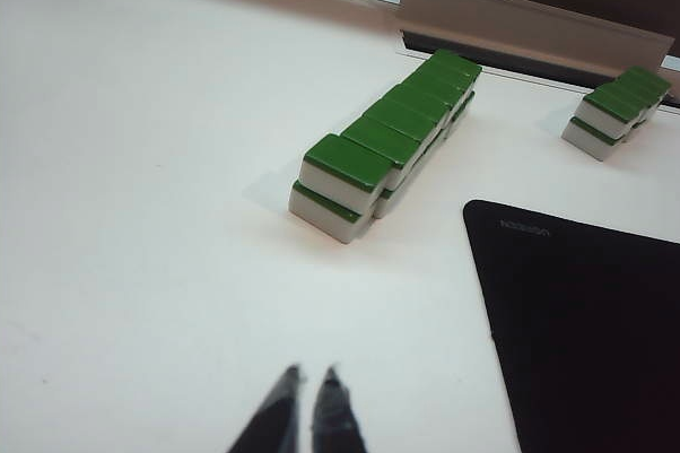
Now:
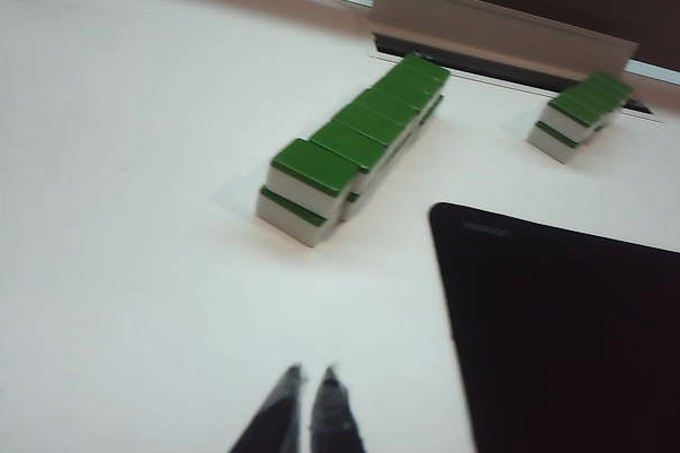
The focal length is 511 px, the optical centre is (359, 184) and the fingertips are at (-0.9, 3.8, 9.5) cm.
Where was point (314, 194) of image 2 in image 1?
[348, 190]
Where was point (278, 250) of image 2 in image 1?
[312, 246]
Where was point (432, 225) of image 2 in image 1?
[466, 223]
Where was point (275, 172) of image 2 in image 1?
[308, 167]
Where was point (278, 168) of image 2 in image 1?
[311, 163]
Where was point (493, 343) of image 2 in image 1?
[534, 344]
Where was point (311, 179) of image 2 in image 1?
[345, 174]
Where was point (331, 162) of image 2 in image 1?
[364, 157]
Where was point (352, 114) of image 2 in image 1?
[384, 110]
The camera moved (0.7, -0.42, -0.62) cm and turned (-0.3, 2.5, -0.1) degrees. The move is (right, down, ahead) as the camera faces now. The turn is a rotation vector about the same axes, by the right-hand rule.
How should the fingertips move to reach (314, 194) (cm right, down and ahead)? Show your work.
In image 1: (348, 190)
Lens distortion: small
With the camera's turn undone = (348, 190) rotated by (0.3, -2.5, 0.1) degrees = (326, 187)
Parallax in x = 326 - 314 = 12 px
Pixels from centre = 326 - 359 = -33 px
Depth = (focal length · move right - pixels from centre · move ahead) / parallax = (511 · 0.7 - (-33) · (-0.62)) / 12 = (357.7 - 20.46) / 12 = 337.24 / 12 = 28.1 cm
Right of the camera = (x - centre x) · depth / focal length = (314 - 359) · 28.1 / 511 = -2.5 cm
Down from the camera = (y - centre y) · depth / focal length = (194 - 184) · 28.1 / 511 = 0.5 cm
Offset = (right, down, depth) - fingertips = (-2.5, 0.5, 28.1) - (-0.9, 3.8, 9.5) = (-1.6, -3.3, 18.6) cm
If I closed now, would that point be between the fingertips? no
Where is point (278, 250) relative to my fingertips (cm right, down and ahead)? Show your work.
In image 1: (312, 246)
Lens distortion: small
With the camera's turn undone = (312, 246) rotated by (0.3, -2.5, 0.1) degrees = (289, 243)
Parallax in x = 289 - 278 = 11 px
Pixels from centre = 289 - 359 = -70 px
Depth = (focal length · move right - pixels from centre · move ahead) / parallax = (511 · 0.7 - (-70) · (-0.62)) / 11 = (357.7 - 43.4) / 11 = 314.3 / 11 = 28.6 cm
Right of the camera = (x - centre x) · depth / focal length = (278 - 359) · 28.6 / 511 = -4.5 cm
Down from the camera = (y - centre y) · depth / focal length = (250 - 184) · 28.6 / 511 = 3.7 cm
Offset = (right, down, depth) - fingertips = (-4.5, 3.7, 28.6) - (-0.9, 3.8, 9.5) = (-3.6, -0.1, 19.1) cm
If I closed now, would that point be between the fingertips? no
